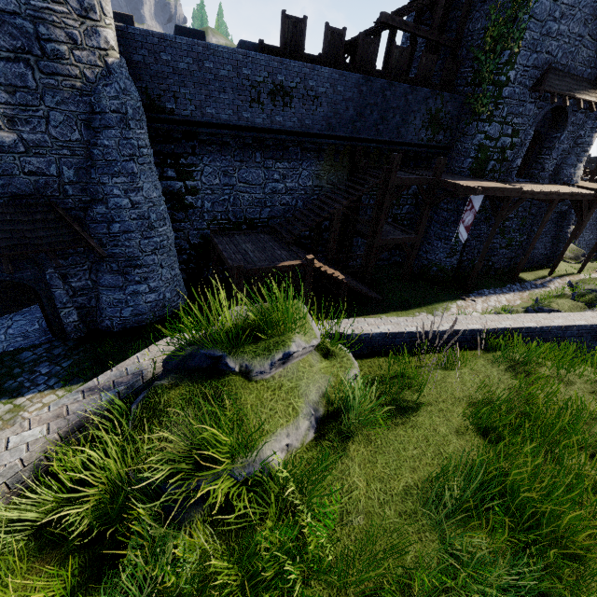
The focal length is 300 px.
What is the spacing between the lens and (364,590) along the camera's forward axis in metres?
2.45

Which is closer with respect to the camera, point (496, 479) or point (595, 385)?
point (496, 479)

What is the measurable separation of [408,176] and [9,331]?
18.5 meters

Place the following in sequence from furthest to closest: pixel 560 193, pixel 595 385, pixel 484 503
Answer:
1. pixel 560 193
2. pixel 595 385
3. pixel 484 503

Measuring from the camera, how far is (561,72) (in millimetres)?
16031

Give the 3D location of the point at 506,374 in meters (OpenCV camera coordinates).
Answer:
(3.64, 1.33, 5.23)

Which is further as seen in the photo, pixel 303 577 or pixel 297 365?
pixel 297 365

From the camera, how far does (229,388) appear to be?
352 cm

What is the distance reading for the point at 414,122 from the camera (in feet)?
54.3

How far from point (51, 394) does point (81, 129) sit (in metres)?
8.49

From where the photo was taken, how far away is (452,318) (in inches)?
264

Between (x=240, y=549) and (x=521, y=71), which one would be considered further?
(x=521, y=71)

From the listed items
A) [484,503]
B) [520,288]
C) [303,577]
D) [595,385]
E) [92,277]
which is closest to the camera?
[303,577]

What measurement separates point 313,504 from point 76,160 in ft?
39.1

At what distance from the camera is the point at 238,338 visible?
4027mm

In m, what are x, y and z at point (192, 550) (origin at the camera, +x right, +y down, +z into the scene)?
(-0.94, 2.23, 2.64)

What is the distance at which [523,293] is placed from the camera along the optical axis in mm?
18625

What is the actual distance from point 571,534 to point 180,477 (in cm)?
374

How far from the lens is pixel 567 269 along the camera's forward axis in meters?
23.8

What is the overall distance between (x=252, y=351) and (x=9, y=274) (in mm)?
11180

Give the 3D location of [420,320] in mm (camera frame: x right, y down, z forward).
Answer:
(2654, 478, 6508)

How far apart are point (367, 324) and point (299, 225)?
28.8 feet

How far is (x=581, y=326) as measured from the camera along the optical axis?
712 centimetres
